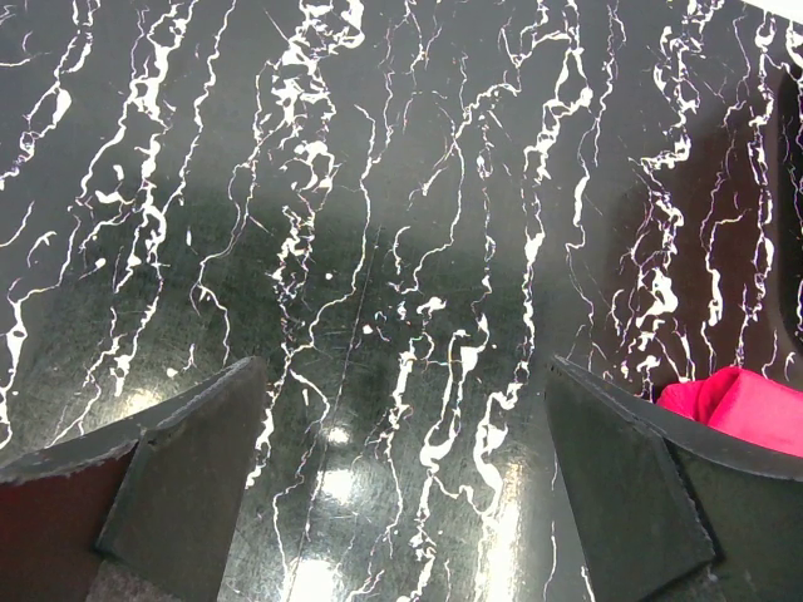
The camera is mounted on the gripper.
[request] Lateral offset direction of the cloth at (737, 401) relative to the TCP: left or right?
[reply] Right.
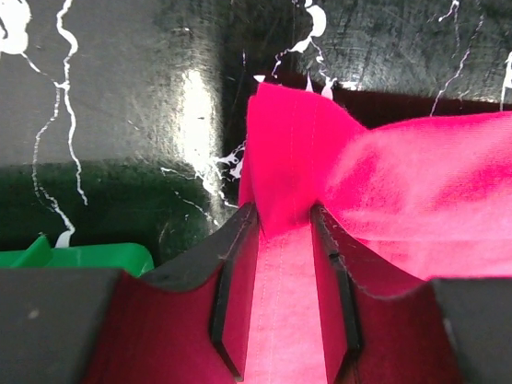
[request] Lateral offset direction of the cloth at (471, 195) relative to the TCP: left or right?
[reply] Right.
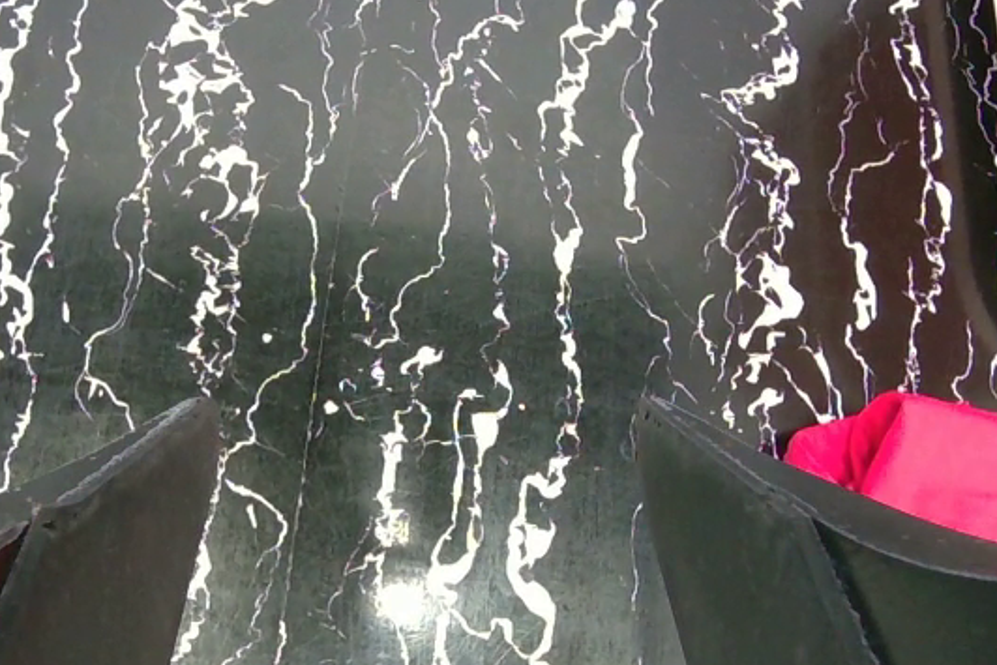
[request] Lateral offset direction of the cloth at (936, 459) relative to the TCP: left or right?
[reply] Right.
